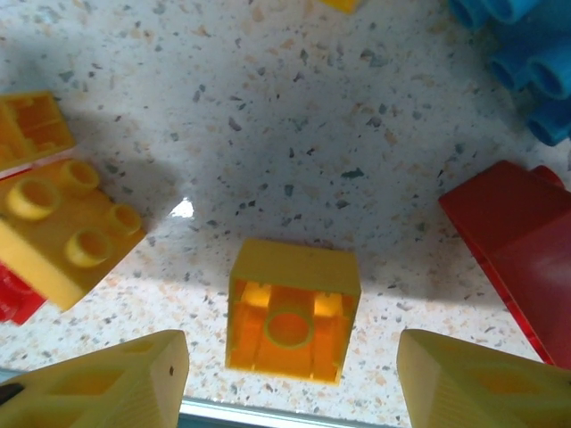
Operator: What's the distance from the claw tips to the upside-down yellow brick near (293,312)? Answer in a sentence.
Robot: Measured at the fingertips, my distance to the upside-down yellow brick near (293,312) is 0.010 m.
